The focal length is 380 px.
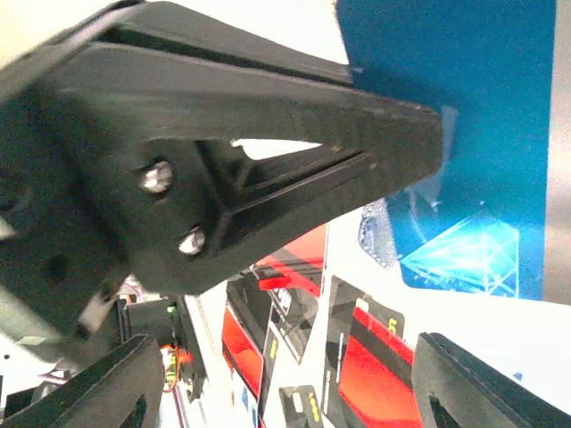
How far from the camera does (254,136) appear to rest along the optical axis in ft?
0.266

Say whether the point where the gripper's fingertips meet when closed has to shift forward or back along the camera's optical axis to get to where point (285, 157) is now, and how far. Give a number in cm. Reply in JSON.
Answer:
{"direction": "forward", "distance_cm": 2.2}

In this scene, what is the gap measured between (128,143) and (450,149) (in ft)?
0.231

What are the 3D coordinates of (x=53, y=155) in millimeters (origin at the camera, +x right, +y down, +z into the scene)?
(-46, -11, 75)

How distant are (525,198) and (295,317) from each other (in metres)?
0.175

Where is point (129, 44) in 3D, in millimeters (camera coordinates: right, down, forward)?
(-37, -40, 90)

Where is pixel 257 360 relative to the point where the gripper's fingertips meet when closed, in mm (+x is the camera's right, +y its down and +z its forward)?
(-24, 80, 202)

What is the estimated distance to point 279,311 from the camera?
261 millimetres

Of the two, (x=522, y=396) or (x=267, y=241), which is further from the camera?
(x=267, y=241)

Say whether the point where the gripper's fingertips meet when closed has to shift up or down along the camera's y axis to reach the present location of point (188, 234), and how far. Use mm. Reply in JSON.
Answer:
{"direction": "up", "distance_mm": 29}

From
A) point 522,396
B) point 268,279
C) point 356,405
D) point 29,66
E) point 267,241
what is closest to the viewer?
point 522,396

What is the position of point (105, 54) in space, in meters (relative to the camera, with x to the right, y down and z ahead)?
(-0.036, -0.032, 0.077)

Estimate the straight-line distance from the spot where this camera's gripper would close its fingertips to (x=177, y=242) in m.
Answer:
0.041

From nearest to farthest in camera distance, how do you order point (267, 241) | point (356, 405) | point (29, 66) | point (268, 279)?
point (29, 66)
point (267, 241)
point (356, 405)
point (268, 279)

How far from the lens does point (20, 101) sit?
0.226 feet

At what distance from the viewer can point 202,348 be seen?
0.431 meters

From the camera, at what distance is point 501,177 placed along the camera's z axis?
0.088 meters

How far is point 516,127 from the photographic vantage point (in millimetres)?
81

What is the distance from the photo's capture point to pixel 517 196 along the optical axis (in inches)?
3.53

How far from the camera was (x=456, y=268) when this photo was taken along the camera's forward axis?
10.8 centimetres

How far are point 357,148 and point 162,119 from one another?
4.1cm

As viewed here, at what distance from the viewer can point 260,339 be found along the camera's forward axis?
0.291 metres

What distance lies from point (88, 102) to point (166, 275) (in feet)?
0.169

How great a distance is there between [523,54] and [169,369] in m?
0.496

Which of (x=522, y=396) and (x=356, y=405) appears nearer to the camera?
(x=522, y=396)

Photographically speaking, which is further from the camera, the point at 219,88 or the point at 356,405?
the point at 356,405

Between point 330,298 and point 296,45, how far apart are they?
0.148 m
